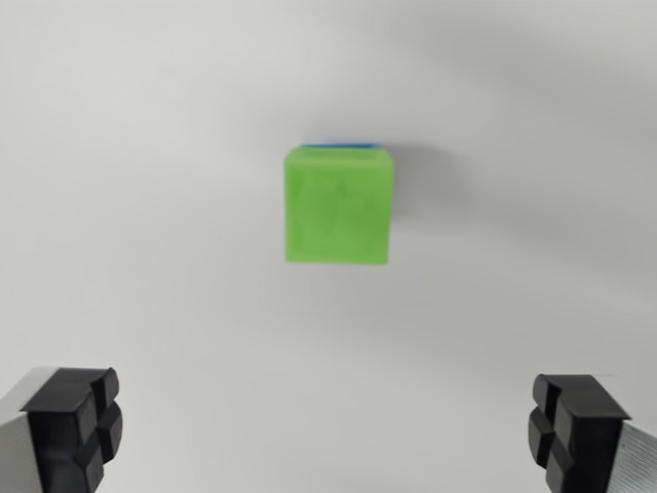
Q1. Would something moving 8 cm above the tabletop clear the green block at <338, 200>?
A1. no

